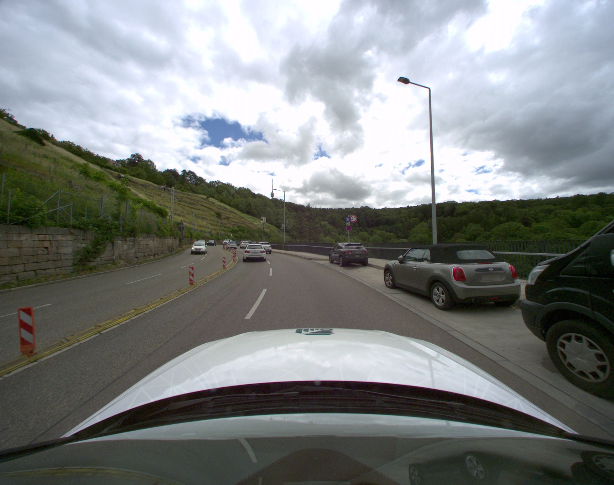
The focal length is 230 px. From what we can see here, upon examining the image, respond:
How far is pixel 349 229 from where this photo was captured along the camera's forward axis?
18.8 meters

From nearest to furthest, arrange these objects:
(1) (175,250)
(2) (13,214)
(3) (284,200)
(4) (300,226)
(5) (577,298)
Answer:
(5) (577,298) < (2) (13,214) < (1) (175,250) < (3) (284,200) < (4) (300,226)

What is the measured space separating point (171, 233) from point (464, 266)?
89.0ft

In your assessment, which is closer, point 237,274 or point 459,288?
point 459,288

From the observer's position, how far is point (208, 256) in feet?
83.9

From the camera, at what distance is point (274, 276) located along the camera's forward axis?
10.5 m

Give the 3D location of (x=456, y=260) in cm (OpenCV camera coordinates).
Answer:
(312, 41, 495)

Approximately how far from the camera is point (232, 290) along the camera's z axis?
7495 millimetres

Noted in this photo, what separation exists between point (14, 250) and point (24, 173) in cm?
1042

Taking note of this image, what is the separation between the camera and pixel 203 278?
927cm

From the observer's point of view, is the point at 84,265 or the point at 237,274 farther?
the point at 84,265

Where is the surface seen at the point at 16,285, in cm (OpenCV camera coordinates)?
(-1076, 161, 839)

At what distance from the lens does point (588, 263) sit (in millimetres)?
2158

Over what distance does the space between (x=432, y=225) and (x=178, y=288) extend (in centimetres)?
1257

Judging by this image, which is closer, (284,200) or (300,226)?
(284,200)

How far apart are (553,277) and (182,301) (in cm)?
722

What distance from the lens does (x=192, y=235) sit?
50646 millimetres

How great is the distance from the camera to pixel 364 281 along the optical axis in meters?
8.58

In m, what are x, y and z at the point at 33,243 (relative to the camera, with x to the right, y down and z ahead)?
(-11.28, 0.10, 9.31)

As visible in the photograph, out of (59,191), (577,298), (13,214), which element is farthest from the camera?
(59,191)

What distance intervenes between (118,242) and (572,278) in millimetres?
19172

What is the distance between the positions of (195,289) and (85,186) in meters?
20.7

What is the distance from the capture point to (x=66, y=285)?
9.23m
